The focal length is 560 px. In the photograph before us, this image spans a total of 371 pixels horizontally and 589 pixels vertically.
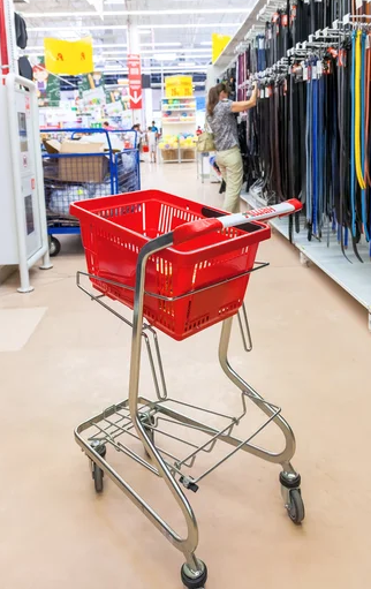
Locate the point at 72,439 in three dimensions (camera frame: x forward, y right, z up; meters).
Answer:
(2.34, -0.47, -0.60)

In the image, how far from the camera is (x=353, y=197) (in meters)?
3.76

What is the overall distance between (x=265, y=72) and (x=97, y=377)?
413 centimetres

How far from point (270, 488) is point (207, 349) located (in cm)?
133

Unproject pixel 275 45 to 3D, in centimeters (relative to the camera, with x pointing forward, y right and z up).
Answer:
(543, 87, 240)

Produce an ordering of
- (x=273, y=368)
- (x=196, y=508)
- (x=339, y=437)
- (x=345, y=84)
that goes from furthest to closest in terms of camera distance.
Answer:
1. (x=345, y=84)
2. (x=273, y=368)
3. (x=339, y=437)
4. (x=196, y=508)

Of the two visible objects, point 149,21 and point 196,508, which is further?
point 149,21

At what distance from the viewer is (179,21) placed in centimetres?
2176

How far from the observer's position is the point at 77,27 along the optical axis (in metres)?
19.2

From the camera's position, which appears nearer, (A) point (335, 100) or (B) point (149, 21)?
(A) point (335, 100)

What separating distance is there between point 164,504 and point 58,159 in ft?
15.0

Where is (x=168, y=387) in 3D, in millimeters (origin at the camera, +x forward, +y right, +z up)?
(2784, -82, -461)

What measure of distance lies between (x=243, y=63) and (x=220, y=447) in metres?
6.37

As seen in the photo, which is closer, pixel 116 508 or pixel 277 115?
pixel 116 508

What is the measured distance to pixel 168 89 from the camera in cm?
1972

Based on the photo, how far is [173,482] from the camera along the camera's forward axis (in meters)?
1.54

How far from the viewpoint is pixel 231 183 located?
6.64m

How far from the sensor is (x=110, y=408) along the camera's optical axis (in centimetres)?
208

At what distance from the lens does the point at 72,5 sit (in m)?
17.6

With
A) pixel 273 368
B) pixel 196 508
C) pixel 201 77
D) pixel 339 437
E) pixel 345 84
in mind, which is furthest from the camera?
pixel 201 77

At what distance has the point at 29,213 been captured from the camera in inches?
189

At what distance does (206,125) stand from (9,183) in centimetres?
357

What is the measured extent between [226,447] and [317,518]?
20.5 inches
